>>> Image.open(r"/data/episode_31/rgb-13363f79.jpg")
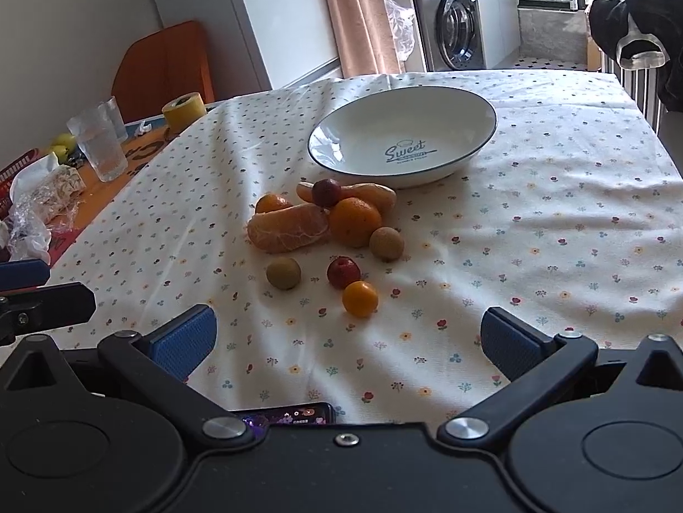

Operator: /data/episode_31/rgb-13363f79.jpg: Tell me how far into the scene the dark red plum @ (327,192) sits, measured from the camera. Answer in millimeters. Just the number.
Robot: 345
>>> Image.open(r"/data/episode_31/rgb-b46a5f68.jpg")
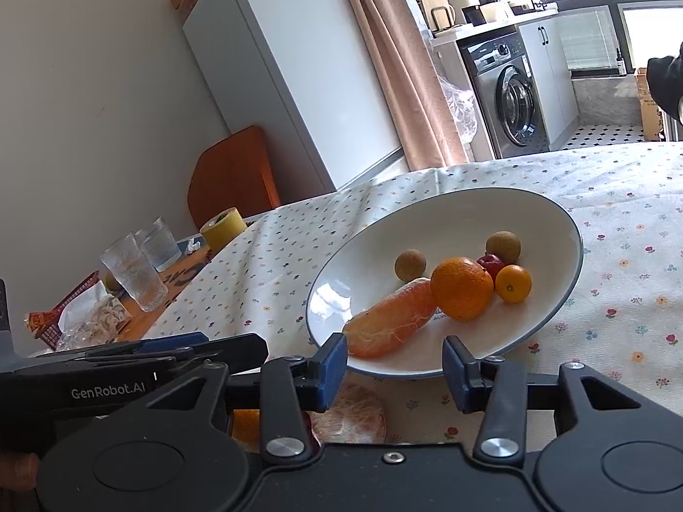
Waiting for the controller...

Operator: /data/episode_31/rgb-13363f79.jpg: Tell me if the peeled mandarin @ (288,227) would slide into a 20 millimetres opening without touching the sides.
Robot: No
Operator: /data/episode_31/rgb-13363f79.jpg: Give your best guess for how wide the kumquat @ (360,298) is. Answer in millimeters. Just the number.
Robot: 26
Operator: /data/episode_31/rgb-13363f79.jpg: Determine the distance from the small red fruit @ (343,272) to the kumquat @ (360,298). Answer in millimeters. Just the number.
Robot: 34
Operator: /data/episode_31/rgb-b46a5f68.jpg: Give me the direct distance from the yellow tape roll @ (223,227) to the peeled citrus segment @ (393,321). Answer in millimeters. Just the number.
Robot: 462
